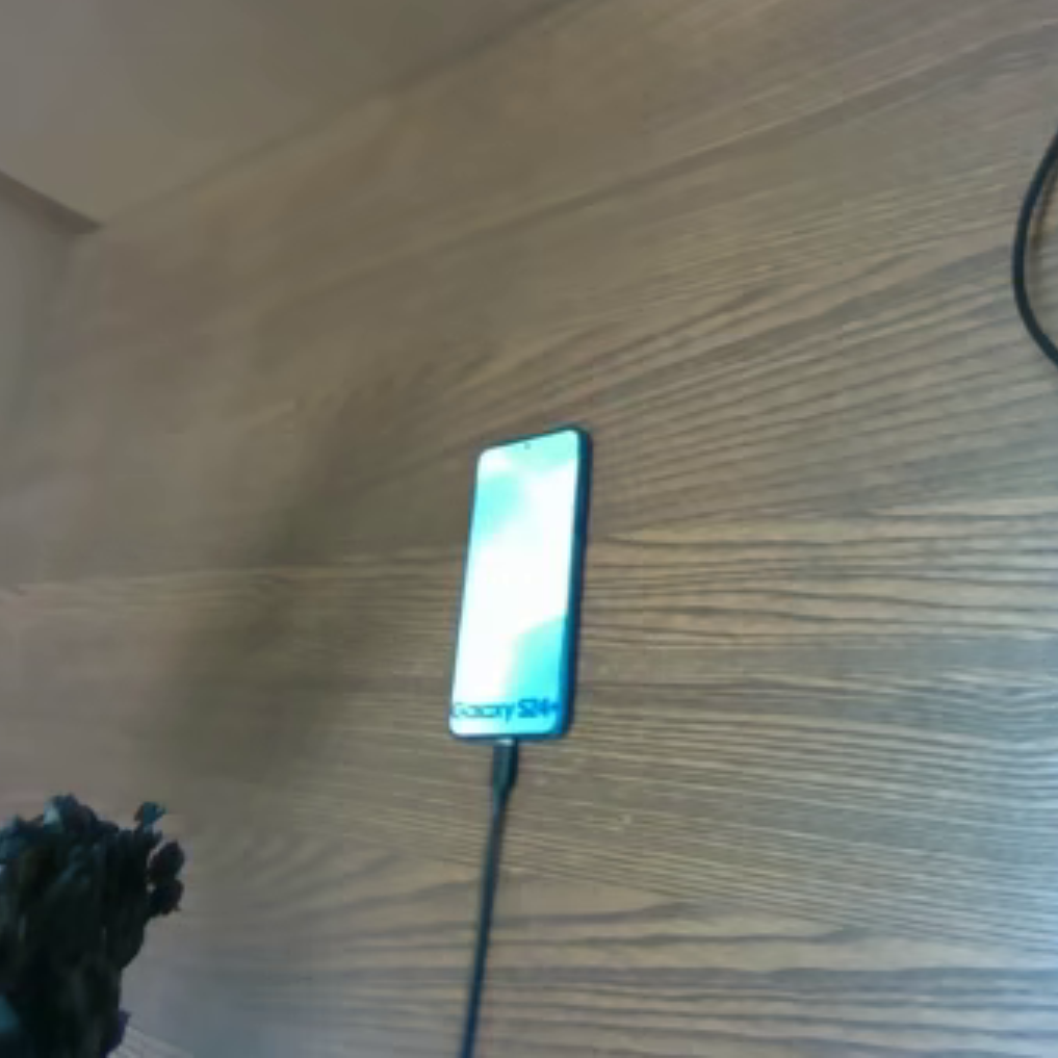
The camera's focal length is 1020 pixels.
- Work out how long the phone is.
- ~158 mm.
